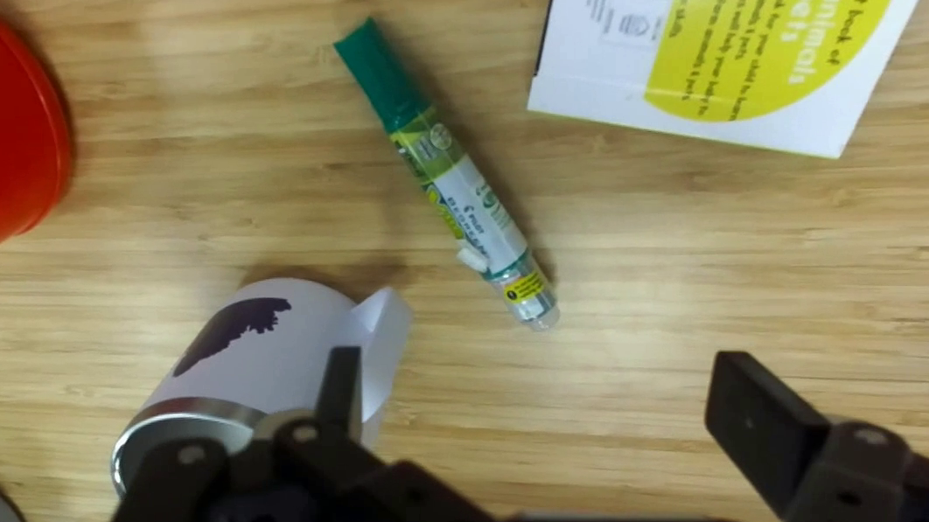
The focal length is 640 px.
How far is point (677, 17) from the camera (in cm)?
20.4
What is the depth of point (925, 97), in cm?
21.3
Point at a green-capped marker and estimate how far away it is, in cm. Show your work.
Pixel: (455, 181)
Endpoints: (349, 33), (546, 328)
Span in pixels = sqrt((546 - 349)**2 + (328 - 33)**2) = 355 px
Real span ~ 13.6 cm
Depth = focal length * real span / span in pixels = 640 * 13.6 / 355 = 24.5 cm
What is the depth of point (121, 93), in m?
0.260
